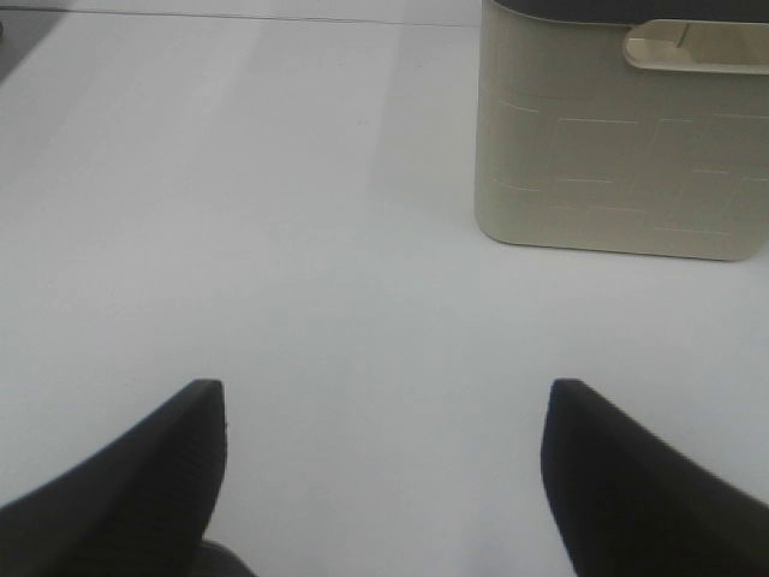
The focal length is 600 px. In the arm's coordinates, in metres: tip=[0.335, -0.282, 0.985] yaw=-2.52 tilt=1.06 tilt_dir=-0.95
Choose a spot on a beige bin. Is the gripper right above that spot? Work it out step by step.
Beige bin: at (620, 131)
Where the gripper would land: below the picture
Gap right in the picture ≈ 0.147 m
Gap up in the picture ≈ 0.239 m
Picture right, in the arm's axes = (cos(yaw), sin(yaw)) = (cos(-2.52), sin(-2.52)) = (-0.813, -0.582)
Picture up, in the arm's axes = (-sin(yaw), cos(yaw)) = (0.582, -0.813)
Move = gap right × picture right + gap up × picture up = 0.147 × (-0.813, -0.582) + 0.239 × (0.582, -0.813) = (0.020, -0.280) m
New position = tip + move = (0.335, -0.282) + (0.020, -0.280) = (0.355, -0.562) m
Distance to move = √(0.020² + (-0.280)²) = 0.281 m
Lined up (within 0.02 m)? 0.281 ≥ 0.02, so no
